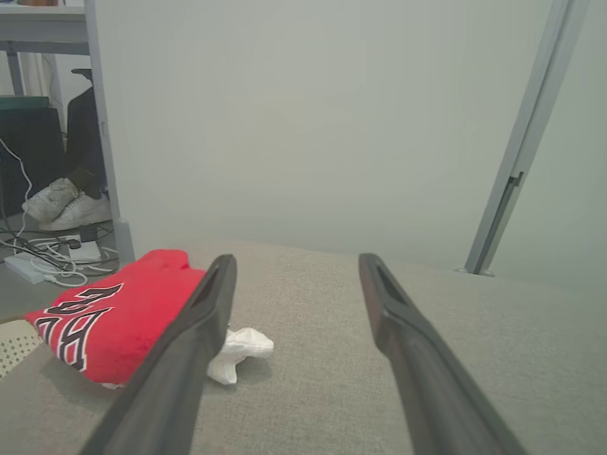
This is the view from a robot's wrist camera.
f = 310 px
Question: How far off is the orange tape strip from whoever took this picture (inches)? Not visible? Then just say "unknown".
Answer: unknown

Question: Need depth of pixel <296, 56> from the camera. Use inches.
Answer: Roughly 27.4 inches.

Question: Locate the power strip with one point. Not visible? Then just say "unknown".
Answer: <31, 273>

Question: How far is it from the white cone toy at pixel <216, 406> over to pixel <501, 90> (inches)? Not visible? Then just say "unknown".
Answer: unknown

